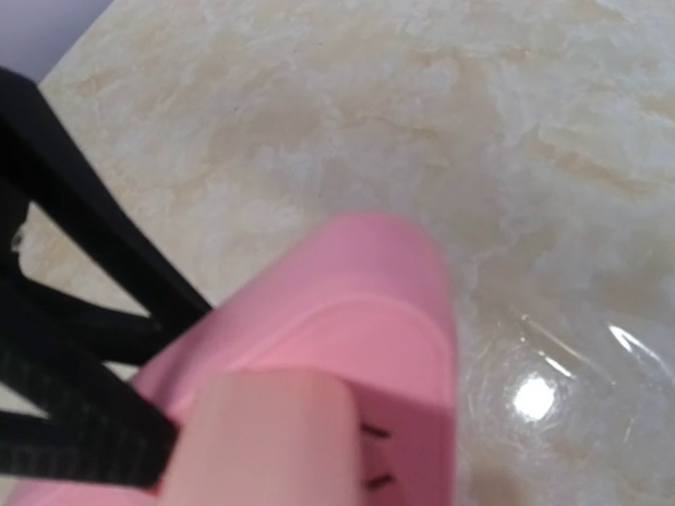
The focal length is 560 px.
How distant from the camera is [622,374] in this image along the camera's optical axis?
0.703 feet

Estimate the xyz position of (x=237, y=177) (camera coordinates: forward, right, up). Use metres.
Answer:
(0.342, -0.062, 0.047)

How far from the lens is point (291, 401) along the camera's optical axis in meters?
0.076

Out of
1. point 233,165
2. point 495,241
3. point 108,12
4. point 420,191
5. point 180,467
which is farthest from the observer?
point 108,12

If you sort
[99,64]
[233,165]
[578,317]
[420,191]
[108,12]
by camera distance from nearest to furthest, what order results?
[578,317], [420,191], [233,165], [99,64], [108,12]

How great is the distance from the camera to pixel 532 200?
264 mm

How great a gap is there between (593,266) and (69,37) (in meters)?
0.559

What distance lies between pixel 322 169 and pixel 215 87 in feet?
0.422

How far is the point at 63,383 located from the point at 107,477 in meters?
0.021

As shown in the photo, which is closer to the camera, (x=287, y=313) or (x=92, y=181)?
(x=287, y=313)

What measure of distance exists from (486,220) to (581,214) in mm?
46

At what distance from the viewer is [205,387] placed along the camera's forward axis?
8.4 cm

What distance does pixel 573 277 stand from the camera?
24.0 cm

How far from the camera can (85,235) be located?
0.362 feet

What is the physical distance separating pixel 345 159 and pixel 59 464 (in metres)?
0.252

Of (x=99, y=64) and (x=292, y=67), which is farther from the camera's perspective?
(x=99, y=64)

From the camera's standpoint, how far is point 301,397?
7.7cm

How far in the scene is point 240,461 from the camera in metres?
0.066

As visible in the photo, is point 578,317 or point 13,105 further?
point 578,317

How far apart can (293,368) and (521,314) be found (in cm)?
18.3

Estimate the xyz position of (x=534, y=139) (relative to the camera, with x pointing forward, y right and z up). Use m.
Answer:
(0.278, 0.103, 0.059)

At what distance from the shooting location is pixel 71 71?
0.489m

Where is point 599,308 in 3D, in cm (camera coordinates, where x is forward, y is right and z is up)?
(23.0, 11.5, -2.4)
